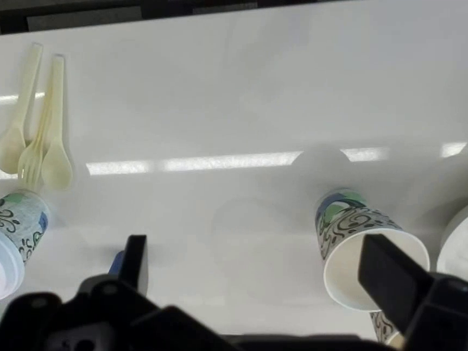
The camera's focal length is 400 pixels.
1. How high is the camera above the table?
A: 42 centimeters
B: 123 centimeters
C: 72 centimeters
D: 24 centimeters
A
